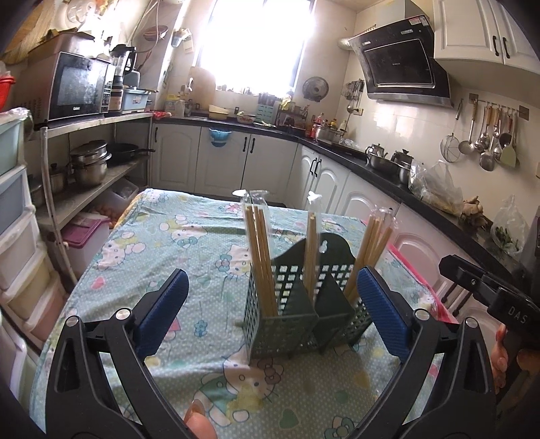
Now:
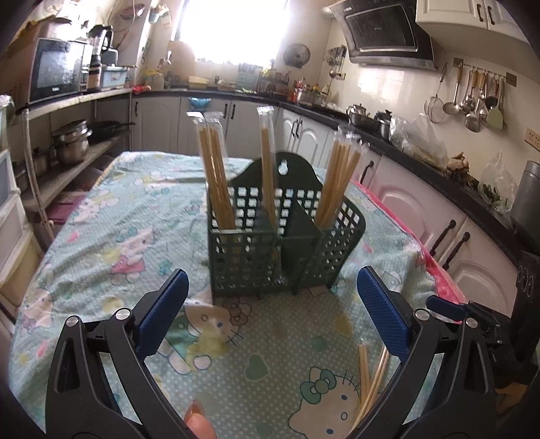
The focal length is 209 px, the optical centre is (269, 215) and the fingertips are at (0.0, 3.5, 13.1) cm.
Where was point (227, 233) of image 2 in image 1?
[273, 318]
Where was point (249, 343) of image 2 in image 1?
[283, 399]
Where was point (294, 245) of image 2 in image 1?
[329, 320]
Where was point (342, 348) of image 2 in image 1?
[360, 399]
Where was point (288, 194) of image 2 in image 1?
[324, 269]
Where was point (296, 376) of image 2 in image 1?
[321, 424]
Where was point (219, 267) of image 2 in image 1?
[260, 340]
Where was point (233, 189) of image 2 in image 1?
[275, 267]
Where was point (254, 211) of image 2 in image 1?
[292, 284]
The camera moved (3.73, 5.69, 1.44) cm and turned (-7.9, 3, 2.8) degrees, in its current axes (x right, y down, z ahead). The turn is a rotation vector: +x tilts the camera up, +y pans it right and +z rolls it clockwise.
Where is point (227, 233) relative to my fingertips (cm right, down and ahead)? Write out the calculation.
Same point in image 1: (273, 318)
Lens distortion: too large to triangulate
Depth by eye ≈ 17.9 cm
Right of the camera = (x - centre x) · depth / focal length = (227 - 269) · 17.9 / 209 = -3.6 cm
Down from the camera = (y - centre y) · depth / focal length = (233 - 215) · 17.9 / 209 = 1.5 cm
Offset = (right, down, depth) - fingertips = (-3.6, 1.5, 17.9) - (0.0, 3.5, 13.1) = (-3.6, -2.0, 4.8) cm
Between the fingers? no
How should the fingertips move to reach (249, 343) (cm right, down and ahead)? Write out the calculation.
Same point in image 1: (283, 399)
Lens distortion: too large to triangulate
Depth by eye ≈ 19.3 cm
Right of the camera ≈ -2.1 cm
Down from the camera ≈ 13.7 cm
Offset = (right, down, depth) - fingertips = (-2.1, 13.7, 19.3) - (0.0, 3.5, 13.1) = (-2.1, 10.2, 6.2) cm
Between the fingers? no
